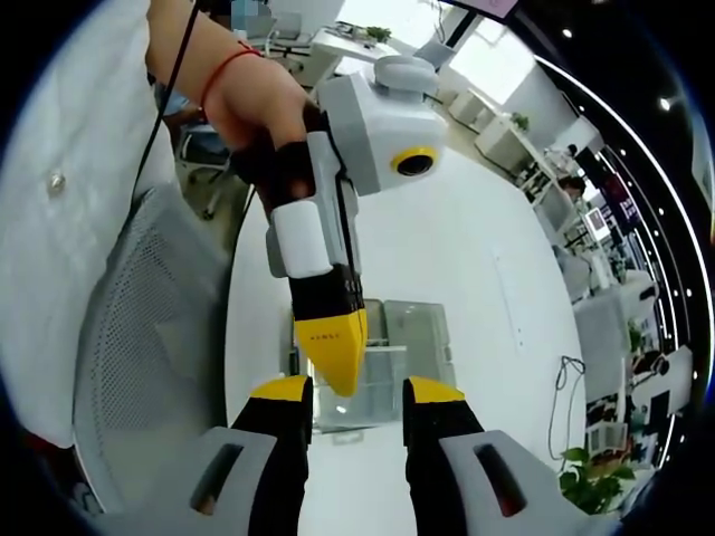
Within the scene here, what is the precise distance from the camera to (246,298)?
28.5 cm

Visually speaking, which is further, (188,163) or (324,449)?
(188,163)

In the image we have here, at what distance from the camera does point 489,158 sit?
308.9cm

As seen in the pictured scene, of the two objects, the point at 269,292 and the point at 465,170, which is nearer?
the point at 269,292

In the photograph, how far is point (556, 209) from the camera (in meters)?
1.426

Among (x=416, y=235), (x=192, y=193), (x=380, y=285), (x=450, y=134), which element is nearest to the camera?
(x=380, y=285)

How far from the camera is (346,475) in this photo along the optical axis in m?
0.226

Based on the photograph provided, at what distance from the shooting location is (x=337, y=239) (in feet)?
0.330

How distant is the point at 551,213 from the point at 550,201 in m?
0.116

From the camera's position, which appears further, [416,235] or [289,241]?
[416,235]

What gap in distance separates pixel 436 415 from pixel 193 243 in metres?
0.273

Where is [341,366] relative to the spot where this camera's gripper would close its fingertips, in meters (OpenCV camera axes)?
(-0.012, -0.016, -0.016)

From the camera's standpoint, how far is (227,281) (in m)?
0.293

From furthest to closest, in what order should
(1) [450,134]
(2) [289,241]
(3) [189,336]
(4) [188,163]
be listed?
(1) [450,134] → (4) [188,163] → (3) [189,336] → (2) [289,241]

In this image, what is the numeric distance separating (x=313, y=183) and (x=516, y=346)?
569mm

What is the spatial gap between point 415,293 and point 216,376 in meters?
0.329

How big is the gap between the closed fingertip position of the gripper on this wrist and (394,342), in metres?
0.192

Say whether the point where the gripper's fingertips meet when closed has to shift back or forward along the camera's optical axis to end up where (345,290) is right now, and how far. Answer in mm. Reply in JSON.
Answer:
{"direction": "back", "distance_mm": 24}

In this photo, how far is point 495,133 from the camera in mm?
2773

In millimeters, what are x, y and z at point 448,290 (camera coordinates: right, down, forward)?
(173, 33, 428)

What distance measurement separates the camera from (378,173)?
13.4 cm

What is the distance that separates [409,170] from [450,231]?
427mm

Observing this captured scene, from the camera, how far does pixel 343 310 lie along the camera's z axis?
100 millimetres

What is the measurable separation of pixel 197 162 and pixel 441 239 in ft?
3.349

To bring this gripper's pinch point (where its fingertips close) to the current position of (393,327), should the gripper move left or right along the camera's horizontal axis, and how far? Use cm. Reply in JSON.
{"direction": "right", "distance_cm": 4.5}

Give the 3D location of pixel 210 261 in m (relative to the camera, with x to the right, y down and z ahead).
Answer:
(-0.184, -0.014, 0.254)

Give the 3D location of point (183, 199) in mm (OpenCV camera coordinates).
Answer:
(-186, -79, 193)
